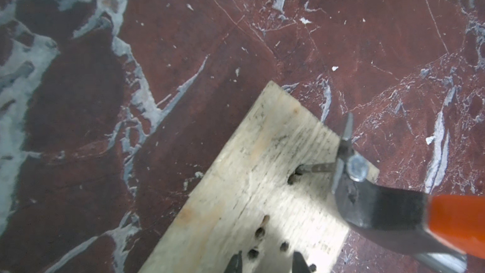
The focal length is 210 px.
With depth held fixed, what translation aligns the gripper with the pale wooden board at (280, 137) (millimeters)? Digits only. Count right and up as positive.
+7, +41

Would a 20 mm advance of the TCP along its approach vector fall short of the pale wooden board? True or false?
true

